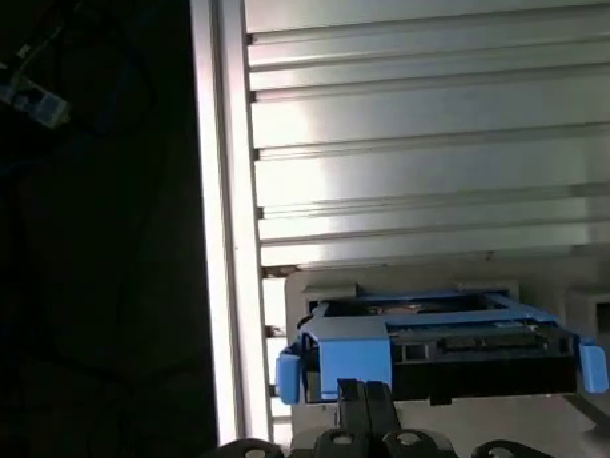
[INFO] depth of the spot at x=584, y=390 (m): 0.18
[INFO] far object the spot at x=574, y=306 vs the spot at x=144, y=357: spot at x=144, y=357
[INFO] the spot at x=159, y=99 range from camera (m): 1.22
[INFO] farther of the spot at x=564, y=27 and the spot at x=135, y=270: spot at x=135, y=270
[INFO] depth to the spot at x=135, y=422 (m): 1.23
